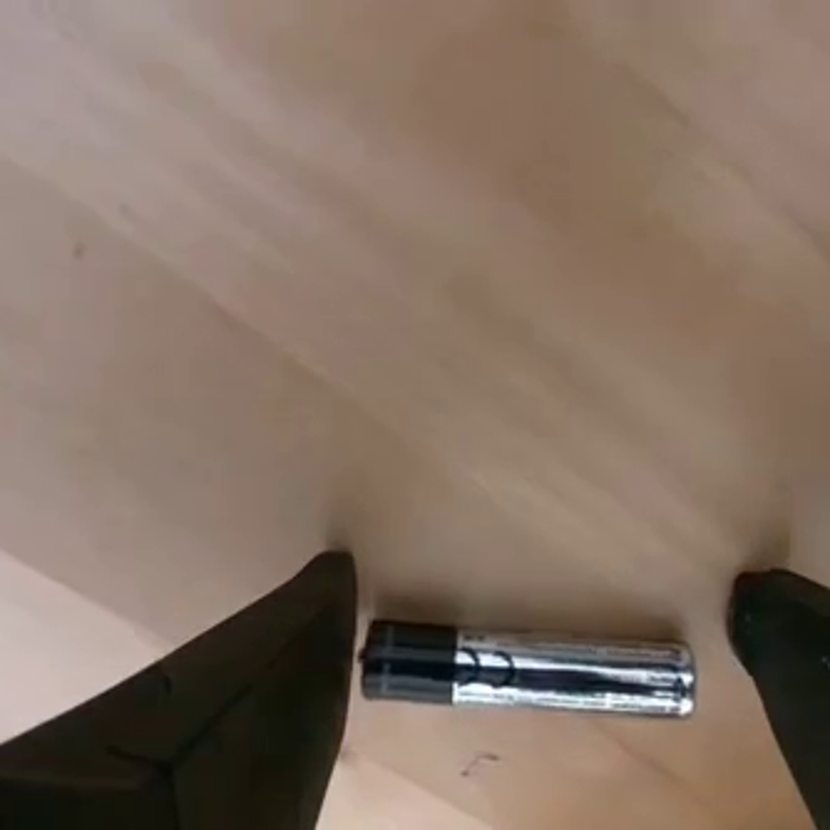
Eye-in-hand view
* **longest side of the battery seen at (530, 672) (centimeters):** 4.2
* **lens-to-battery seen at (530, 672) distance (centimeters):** 10.1
